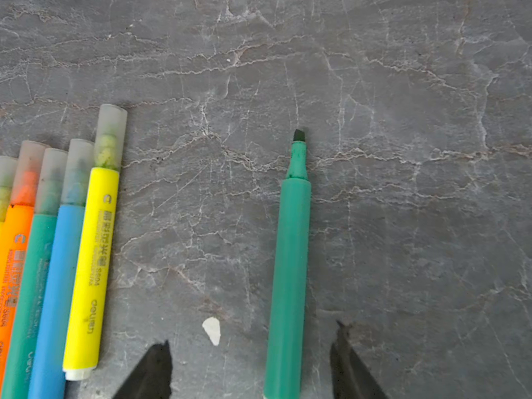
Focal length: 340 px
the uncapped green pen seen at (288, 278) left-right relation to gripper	right
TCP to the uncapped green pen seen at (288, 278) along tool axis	2.1 inches
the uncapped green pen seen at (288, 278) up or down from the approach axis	down
